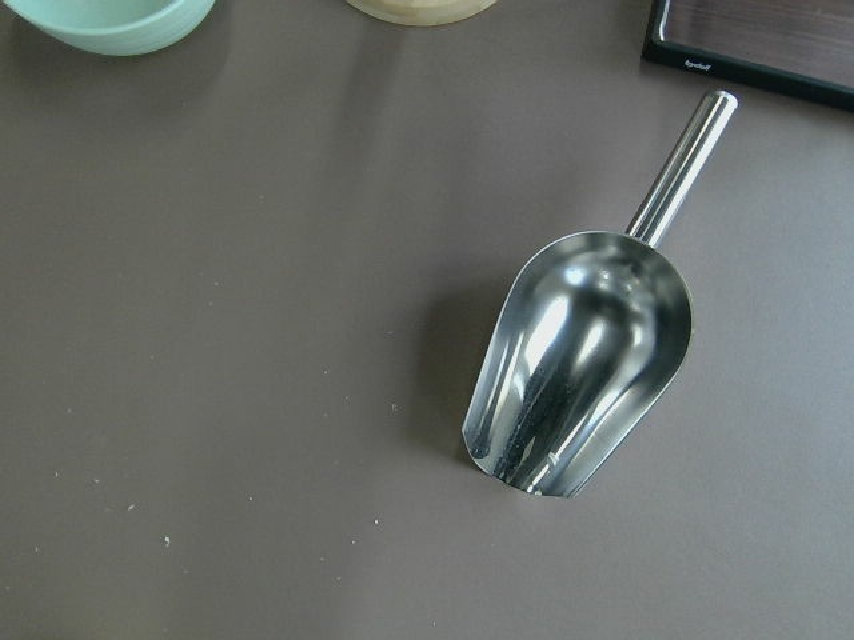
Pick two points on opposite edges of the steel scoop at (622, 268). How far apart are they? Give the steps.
True size ~ 23.0 cm
Opposite edges: (520, 488), (702, 98)
Apparent size = sqrt((702 - 520)**2 + (488 - 98)**2) = 430 px
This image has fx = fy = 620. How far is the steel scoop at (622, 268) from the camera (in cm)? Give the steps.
Distance from the camera = focal length * true size / apparent size = 620 * 23.0 / 430 = 33.2 cm
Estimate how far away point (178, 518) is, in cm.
33.6
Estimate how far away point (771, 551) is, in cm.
33.9
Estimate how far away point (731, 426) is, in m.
0.35
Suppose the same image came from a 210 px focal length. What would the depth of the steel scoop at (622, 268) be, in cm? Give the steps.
Distance from the camera = focal length * true size / apparent size = 210 * 23.0 / 430 = 11.2 cm
